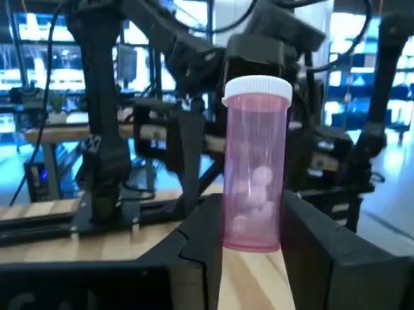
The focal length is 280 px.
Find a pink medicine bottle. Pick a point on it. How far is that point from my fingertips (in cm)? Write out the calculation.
Where the fingertips would meet: at (247, 206), depth ≈ 11.0 cm
Pink medicine bottle: at (255, 180), depth ≈ 9.9 cm
Forward = object depth - fingertip depth = 9.9 - 11.0 = -1.1 cm
Right of the fingertips ≈ 0.1 cm
Down from the fingertips ≈ -1.1 cm
Straight-line distance = √(forward² + right² + down²) = √((-1.1)² + 0.1² + (-1.1)²) = 1.6 cm
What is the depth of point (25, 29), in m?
3.493
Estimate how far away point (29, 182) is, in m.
2.217
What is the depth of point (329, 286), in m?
0.062
